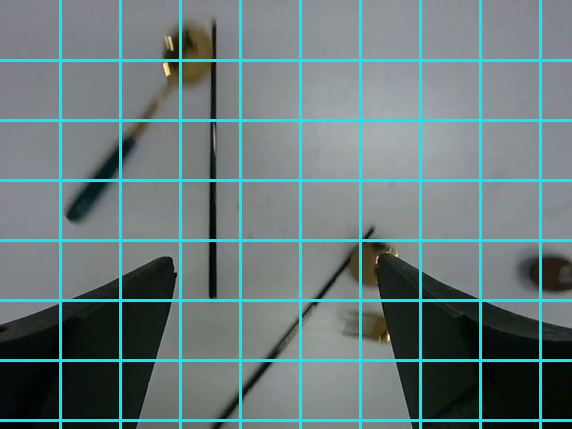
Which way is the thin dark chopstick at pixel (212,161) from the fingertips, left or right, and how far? left: 55 mm
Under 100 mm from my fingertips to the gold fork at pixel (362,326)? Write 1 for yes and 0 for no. 0
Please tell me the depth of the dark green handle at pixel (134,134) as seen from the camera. 285 mm
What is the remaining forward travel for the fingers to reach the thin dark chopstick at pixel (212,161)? 139 mm
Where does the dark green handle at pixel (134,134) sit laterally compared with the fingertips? left: 118 mm
